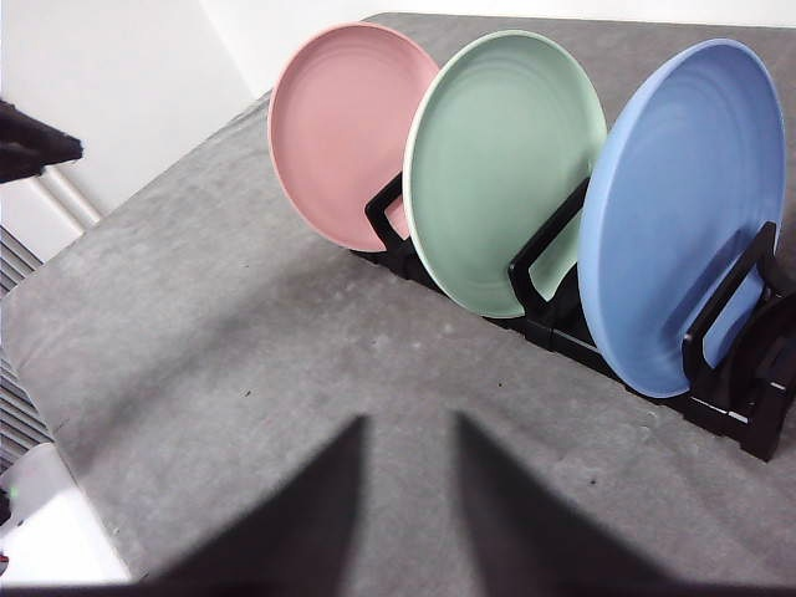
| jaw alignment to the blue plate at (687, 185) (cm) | 16.9 right / 1.1 up |
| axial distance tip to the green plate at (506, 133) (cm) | 32.6 |
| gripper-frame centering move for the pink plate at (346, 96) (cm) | 5.6 left / 5.7 up |
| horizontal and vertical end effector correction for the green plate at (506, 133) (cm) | 7.3 right / 3.5 up |
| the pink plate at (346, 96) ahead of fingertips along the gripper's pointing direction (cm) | 43.9 |
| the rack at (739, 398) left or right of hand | right |
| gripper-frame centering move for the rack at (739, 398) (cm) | 19.8 right / 10.7 down |
